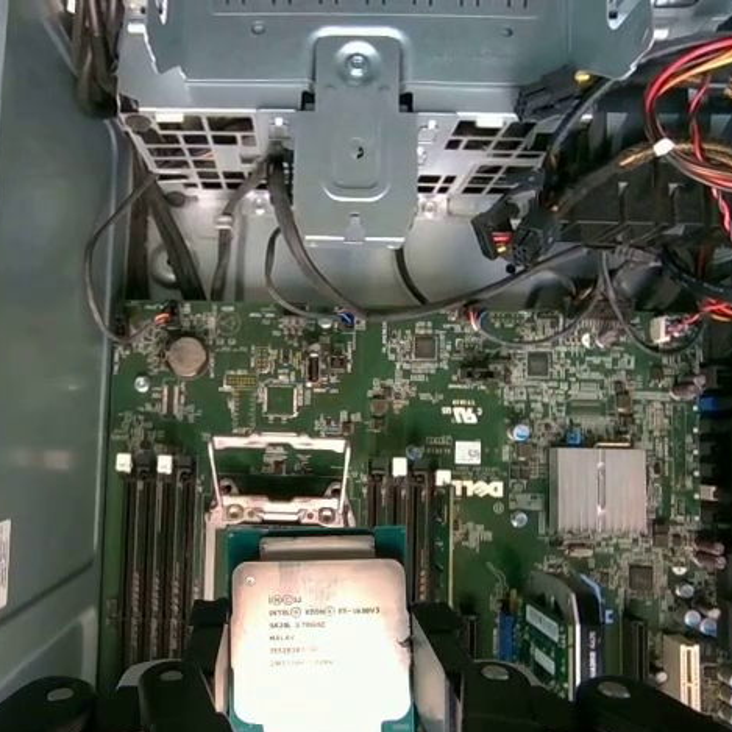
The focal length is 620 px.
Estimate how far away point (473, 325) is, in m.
0.304
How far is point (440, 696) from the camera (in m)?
0.115
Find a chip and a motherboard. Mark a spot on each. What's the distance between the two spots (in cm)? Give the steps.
Chip: at (539, 362), depth: about 31.8 cm
Motherboard: at (536, 469), depth: about 31.4 cm
Difference in the image plane: about 5.4 cm
Depth difference = 31.8 - 31.4 = 0.4 cm
Total distance = sqrt(difference in the image plane^2 + depth difference^2) = sqrt(5.4^2 + 0.4^2) = 5.4 cm
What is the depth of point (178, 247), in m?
0.335
